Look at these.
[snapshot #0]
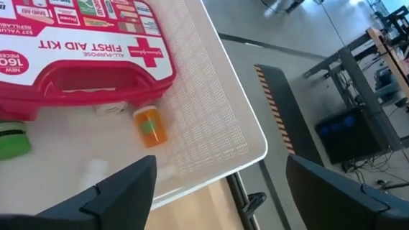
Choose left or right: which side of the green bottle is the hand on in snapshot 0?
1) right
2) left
1) right
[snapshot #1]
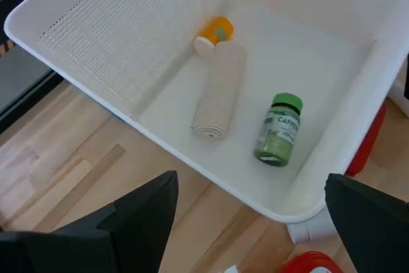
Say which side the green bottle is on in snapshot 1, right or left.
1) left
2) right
2) right
